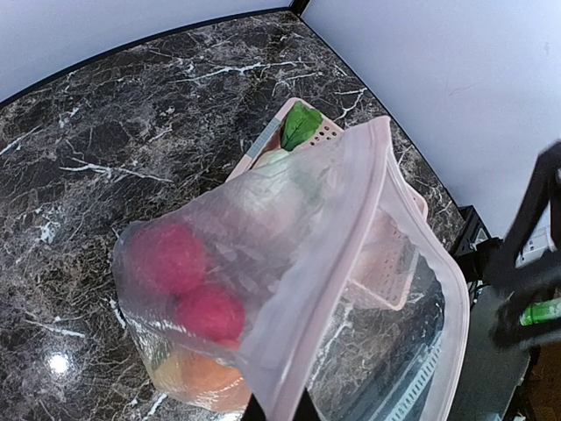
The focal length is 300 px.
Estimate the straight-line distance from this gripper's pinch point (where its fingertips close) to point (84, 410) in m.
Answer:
0.347

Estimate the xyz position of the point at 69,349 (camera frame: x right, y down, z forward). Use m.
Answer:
(-0.250, 0.169, 0.284)

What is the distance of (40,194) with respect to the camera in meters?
0.327

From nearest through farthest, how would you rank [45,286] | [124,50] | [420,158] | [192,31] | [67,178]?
[45,286] → [67,178] → [124,50] → [192,31] → [420,158]

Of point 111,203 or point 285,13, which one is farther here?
point 285,13

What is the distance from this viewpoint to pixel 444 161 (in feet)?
2.213

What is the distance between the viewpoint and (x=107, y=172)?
375mm

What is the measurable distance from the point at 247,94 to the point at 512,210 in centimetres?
69.5

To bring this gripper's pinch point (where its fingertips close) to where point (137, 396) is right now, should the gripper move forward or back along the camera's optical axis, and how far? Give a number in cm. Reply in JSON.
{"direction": "back", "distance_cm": 2.7}

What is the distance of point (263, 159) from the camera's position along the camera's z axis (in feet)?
1.389

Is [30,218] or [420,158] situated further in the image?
[420,158]

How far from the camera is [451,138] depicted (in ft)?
2.063

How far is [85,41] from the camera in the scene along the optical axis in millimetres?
395

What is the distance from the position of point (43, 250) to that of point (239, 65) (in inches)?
18.21

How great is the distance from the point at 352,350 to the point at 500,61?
2.087 ft

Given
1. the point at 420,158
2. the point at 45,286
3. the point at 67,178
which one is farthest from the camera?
the point at 420,158

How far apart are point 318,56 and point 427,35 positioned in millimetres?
263

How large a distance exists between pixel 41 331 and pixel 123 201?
8.19 inches

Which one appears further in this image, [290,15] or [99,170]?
[290,15]

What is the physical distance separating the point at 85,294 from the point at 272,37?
616 millimetres

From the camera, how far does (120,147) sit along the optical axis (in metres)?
0.393

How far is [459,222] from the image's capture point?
2.090 ft

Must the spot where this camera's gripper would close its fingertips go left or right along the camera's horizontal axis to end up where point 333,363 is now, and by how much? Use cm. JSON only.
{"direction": "right", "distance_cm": 8.7}

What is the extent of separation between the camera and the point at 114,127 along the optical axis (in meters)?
0.399

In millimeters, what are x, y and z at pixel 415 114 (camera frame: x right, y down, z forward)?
(357, -243, 667)

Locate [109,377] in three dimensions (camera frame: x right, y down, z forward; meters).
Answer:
(-0.201, 0.203, 0.292)

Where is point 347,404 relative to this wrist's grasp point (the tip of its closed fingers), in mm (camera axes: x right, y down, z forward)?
(112, 241, 294)
